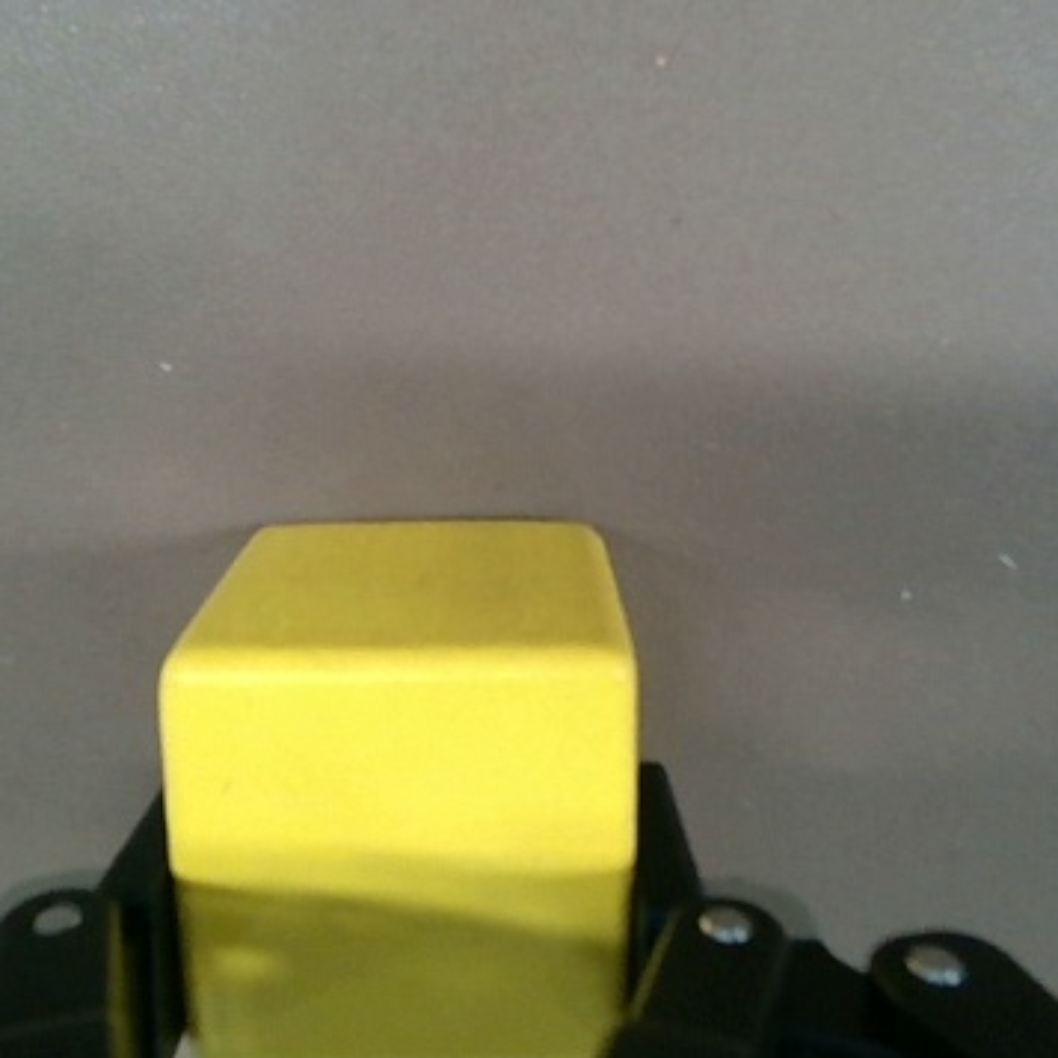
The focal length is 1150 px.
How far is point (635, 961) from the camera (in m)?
0.12
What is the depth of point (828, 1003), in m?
0.11
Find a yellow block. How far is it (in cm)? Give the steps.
Position in the image: (401, 697)
Endpoints: (167, 792), (632, 792)
Size in pixels = 632 - 167 = 465 px
Actual size ≈ 4.9 cm
Distance = focal length · actual size / size in pixels = 1150 · 4.9 / 465 = 12.1 cm
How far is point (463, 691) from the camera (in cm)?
11.9
